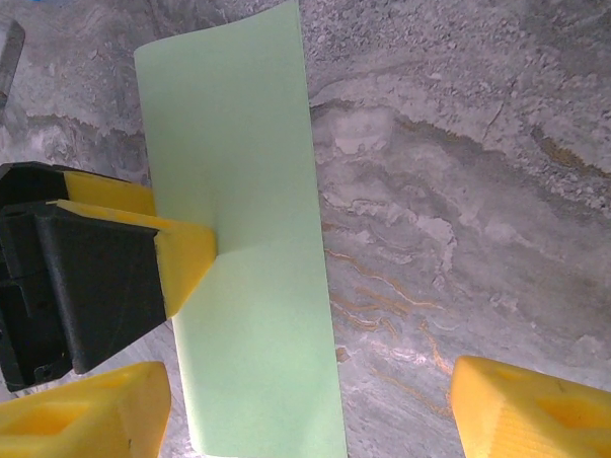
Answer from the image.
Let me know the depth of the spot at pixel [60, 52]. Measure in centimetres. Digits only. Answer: 30.7
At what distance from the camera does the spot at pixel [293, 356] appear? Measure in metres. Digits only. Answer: 0.180
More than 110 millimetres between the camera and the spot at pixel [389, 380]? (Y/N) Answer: Y
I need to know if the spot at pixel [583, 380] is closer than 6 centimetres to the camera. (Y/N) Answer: N
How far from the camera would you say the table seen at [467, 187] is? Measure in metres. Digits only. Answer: 0.119
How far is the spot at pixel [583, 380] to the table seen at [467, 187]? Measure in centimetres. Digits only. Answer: 6.1
